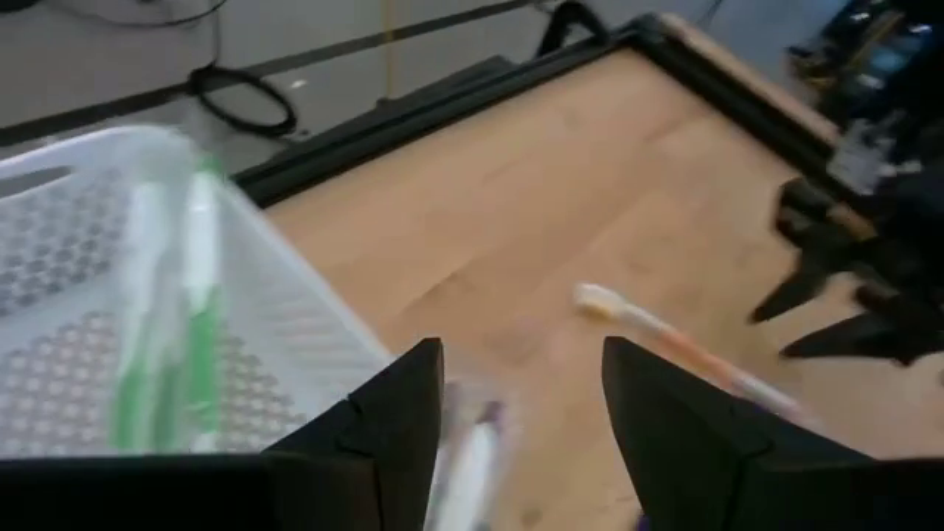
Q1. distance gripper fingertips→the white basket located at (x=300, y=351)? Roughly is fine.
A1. 16 centimeters

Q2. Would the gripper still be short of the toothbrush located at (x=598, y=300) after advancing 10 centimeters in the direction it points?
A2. Yes

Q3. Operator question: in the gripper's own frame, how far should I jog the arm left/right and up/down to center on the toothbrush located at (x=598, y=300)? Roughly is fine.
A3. Right by 8 centimeters, down by 8 centimeters

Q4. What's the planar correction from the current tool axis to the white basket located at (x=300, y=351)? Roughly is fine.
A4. Left by 10 centimeters, down by 7 centimeters

